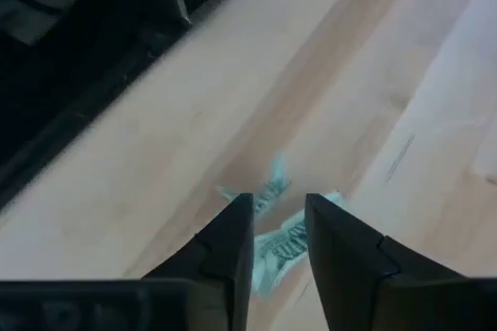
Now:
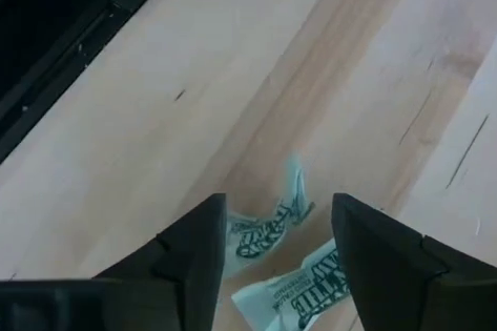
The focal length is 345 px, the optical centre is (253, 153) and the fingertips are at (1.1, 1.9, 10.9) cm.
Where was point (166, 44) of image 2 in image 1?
[186, 79]
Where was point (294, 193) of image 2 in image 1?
[278, 177]
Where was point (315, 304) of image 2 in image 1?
[290, 252]
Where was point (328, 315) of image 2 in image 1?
[298, 265]
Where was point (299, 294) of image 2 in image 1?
[278, 245]
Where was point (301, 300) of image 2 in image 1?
[279, 249]
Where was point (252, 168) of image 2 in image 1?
[249, 162]
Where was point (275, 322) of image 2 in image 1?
[262, 266]
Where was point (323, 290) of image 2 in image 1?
[296, 243]
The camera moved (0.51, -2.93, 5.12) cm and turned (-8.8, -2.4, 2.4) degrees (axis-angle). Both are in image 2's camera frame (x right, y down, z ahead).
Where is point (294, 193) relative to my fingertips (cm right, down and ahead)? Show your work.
Match in image 1: (278, 177)
Lens distortion: small
With the camera's turn undone = (278, 177) rotated by (8.8, 2.4, -2.4) degrees = (293, 123)
Parallax in y = 123 - 193 = -70 px
Pixels from centre = 123 - 153 = -30 px
Depth = (focal length · move down - pixels from centre · move ahead) / parallax = (345 · (-2.93) - (-30) · 5.12) / (-70) = (-1010.85 - (-153.6)) / (-70) = -857.25 / (-70) = 12.2 cm
Right of the camera = (x - centre x) · depth / focal length = (294 - 253) · 12.2 / 345 = 1.4 cm
Down from the camera = (y - centre y) · depth / focal length = (193 - 153) · 12.2 / 345 = 1.4 cm
Offset = (right, down, depth) - fingertips = (1.4, 1.4, 12.2) - (1.1, 1.9, 10.9) = (0.3, -0.5, 1.3) cm
Would closing now pinch that exact spot? maybe
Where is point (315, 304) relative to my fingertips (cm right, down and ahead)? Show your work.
Match in image 1: (290, 252)
Lens distortion: small
With the camera's turn undone = (290, 252) rotated by (8.8, 2.4, -2.4) degrees = (306, 195)
Parallax in y = 195 - 304 = -109 px
Pixels from centre = 195 - 153 = 42 px
Depth = (focal length · move down - pixels from centre · move ahead) / parallax = (345 · (-2.93) - 42 · 5.12) / (-109) = (-1010.85 - 215.04) / (-109) = -1225.89 / (-109) = 11.2 cm
Right of the camera = (x - centre x) · depth / focal length = (315 - 253) · 11.2 / 345 = 2.0 cm
Down from the camera = (y - centre y) · depth / focal length = (304 - 153) · 11.2 / 345 = 4.9 cm
Offset = (right, down, depth) - fingertips = (2.0, 4.9, 11.2) - (1.1, 1.9, 10.9) = (0.9, 3.0, 0.3) cm
Would closing now pinch that exact spot? no
